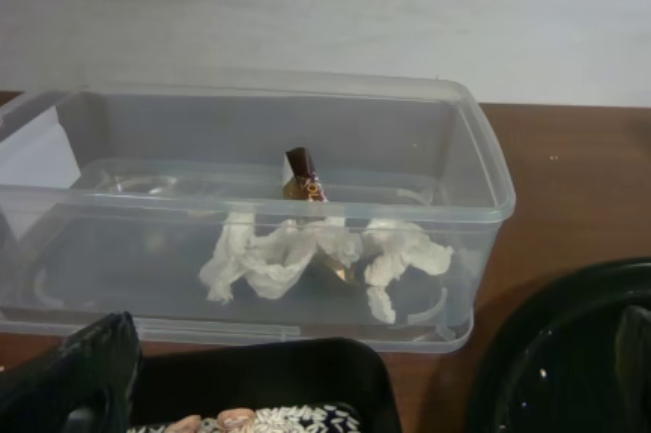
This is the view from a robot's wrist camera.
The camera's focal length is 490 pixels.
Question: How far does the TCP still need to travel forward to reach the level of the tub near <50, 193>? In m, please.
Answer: 0.138m from the fingertips.

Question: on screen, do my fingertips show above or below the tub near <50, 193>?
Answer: In the picture, the fingertips are below the tub near <50, 193>.

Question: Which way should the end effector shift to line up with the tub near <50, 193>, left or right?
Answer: Left for the tub near <50, 193>.

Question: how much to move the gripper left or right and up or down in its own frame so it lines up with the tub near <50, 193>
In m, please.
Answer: It's 0.163m left and 0.047m down.

